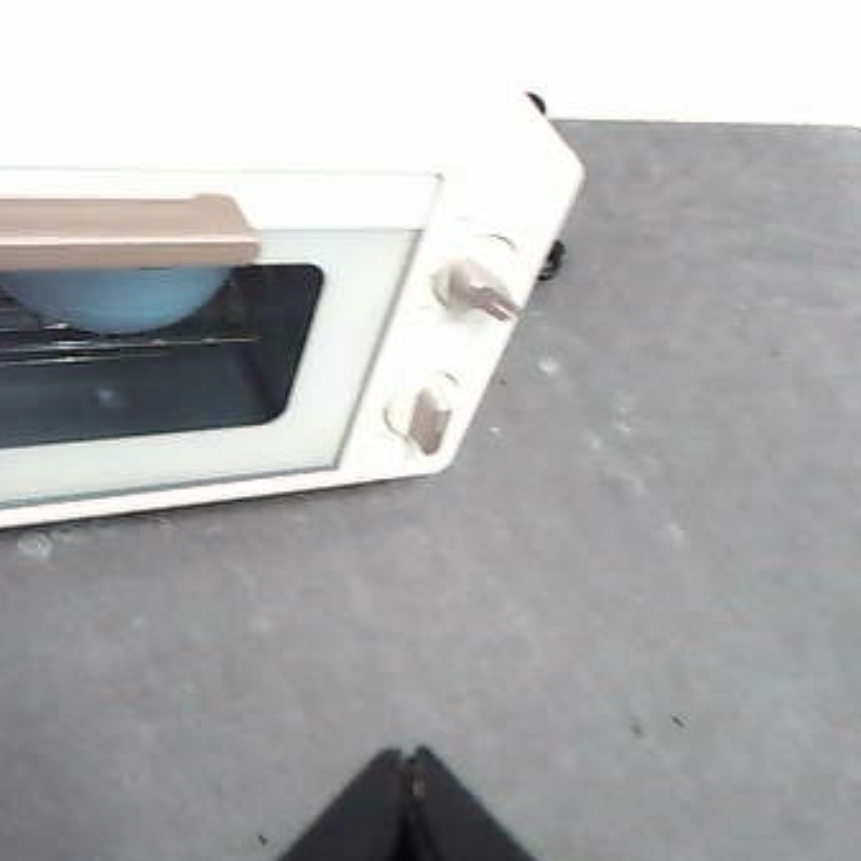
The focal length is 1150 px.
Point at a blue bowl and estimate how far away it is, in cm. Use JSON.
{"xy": [105, 301], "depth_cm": 43.5}
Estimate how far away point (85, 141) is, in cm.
36.2
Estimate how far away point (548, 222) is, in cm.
46.5
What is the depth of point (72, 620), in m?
0.496
